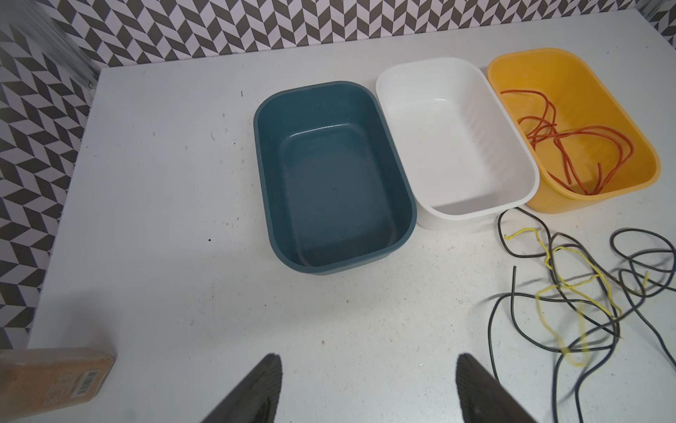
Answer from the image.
The gripper's remaining advance to be level with the blue bin at pixel (x=339, y=201) is 25.8 cm.
The white tray at pixel (x=470, y=168) lies ahead of the gripper tips, along the gripper axis, by 30.8 cm.
To bring the tool in line with the white tray at pixel (x=470, y=168), nudge it right.
